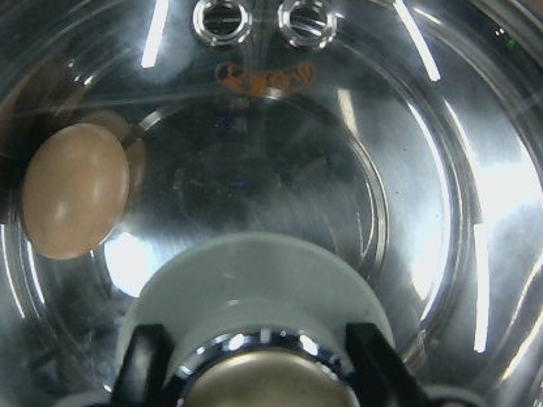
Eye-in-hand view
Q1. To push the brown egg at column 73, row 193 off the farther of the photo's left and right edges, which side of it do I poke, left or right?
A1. left

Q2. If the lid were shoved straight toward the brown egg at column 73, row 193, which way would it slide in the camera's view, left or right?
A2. left

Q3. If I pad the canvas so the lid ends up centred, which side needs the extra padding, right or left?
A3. right

